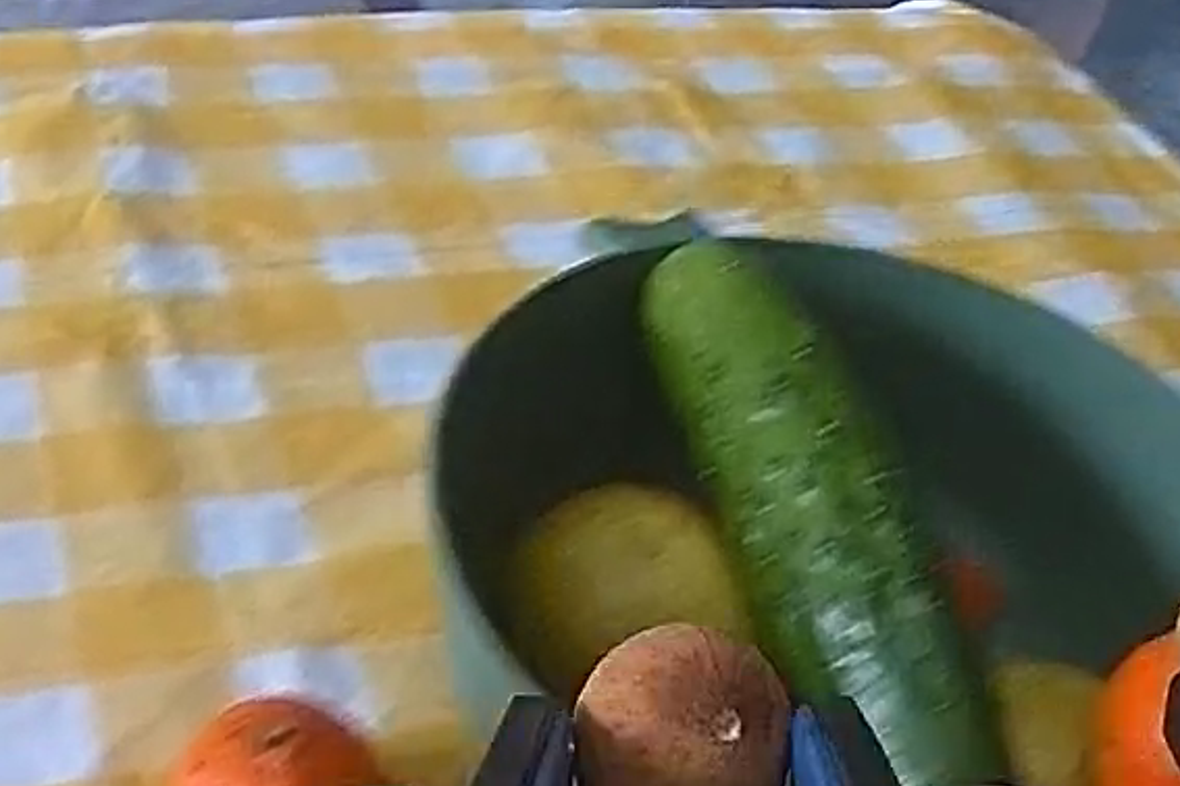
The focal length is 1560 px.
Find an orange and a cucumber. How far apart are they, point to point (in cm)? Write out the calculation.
Orange: at (257, 757), depth ≈ 28.1 cm
Cucumber: at (812, 504), depth ≈ 29.6 cm
Gap in the image plane ≈ 11.6 cm
Depth gap = 29.6 − 28.1 = 1.5 cm
Straight-line distance = √(gap in the image plane² + depth gap²) = √(11.6² + 1.5²) = 11.7 cm
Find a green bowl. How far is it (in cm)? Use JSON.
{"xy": [1056, 466], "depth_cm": 38.9}
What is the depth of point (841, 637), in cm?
28.1
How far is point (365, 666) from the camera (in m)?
0.35
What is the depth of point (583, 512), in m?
0.33
